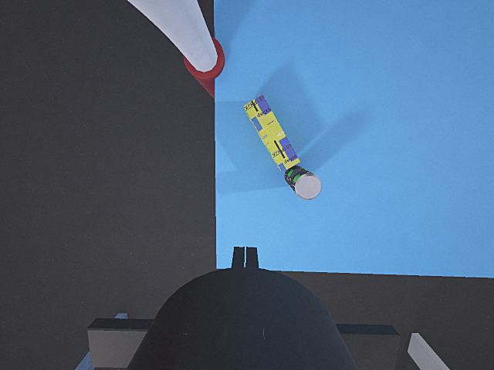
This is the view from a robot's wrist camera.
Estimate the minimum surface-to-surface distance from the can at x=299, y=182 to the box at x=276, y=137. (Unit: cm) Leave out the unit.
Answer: 1.2
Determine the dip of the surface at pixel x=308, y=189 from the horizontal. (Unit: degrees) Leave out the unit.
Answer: 0
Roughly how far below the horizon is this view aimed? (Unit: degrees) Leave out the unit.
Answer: 77
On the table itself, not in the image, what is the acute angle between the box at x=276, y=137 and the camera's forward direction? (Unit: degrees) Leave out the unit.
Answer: 37
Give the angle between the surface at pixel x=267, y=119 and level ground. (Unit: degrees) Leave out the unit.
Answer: 0
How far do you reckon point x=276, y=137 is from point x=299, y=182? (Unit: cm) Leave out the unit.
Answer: 11.0
